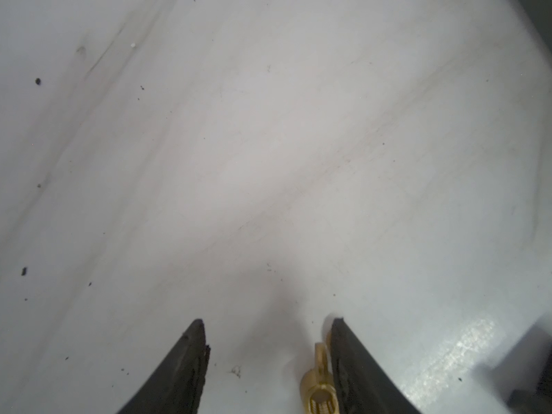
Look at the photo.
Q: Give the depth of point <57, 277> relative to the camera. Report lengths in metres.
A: 0.123 metres.
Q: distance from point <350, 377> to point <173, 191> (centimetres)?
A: 11.3 centimetres.
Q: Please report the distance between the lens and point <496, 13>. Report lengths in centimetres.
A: 13.8 centimetres.
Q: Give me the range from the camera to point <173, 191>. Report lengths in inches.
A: 5.0 inches.
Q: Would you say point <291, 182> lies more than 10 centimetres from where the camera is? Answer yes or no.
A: Yes.
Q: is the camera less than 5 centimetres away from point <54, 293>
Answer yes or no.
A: No.
